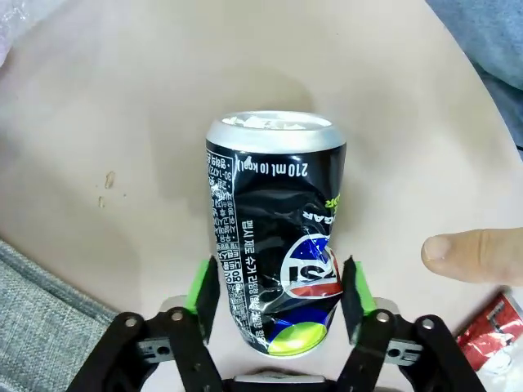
[request] Hey, how wide's the dented can? (Unit: inches)
[reply] The width across the dented can works out to 1.8 inches.
